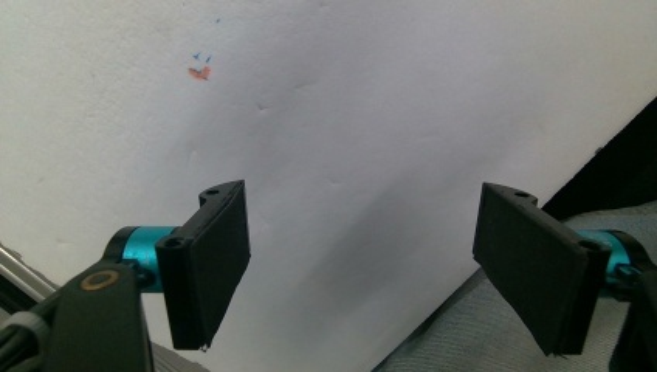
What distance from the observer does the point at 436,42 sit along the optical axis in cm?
13.0

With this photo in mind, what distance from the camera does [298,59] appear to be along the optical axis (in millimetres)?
137

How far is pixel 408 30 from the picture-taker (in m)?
0.131

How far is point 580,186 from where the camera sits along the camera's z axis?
0.159 metres

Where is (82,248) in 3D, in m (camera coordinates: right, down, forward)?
(-0.121, 0.031, 0.165)

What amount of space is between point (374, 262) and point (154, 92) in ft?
0.402

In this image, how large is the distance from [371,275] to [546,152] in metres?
0.089

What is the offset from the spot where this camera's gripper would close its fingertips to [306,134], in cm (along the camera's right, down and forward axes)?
(-1.9, -3.0, 3.0)

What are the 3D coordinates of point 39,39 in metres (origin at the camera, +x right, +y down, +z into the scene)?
(-0.126, -0.064, 0.145)

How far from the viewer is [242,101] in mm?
143

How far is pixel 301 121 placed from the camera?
14.2 centimetres

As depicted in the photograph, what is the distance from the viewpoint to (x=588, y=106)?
129mm

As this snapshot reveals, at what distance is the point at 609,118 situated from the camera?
0.129 metres

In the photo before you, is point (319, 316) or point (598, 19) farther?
point (319, 316)

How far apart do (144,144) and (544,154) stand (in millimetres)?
171

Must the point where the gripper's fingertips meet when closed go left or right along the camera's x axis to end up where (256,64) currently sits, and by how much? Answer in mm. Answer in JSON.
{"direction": "left", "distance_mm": 39}

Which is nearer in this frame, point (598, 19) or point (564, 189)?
point (598, 19)

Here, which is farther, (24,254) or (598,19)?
(24,254)

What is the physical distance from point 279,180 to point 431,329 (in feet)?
0.326

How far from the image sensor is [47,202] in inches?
6.36

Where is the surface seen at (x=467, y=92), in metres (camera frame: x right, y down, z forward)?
(0.055, -0.037, 0.133)

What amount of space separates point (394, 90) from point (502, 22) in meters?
0.047

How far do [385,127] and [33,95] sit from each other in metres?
0.158

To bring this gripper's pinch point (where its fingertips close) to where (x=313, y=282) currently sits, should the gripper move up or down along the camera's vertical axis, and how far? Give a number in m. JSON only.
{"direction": "down", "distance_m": 0.038}

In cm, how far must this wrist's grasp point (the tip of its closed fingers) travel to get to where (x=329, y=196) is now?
3.6
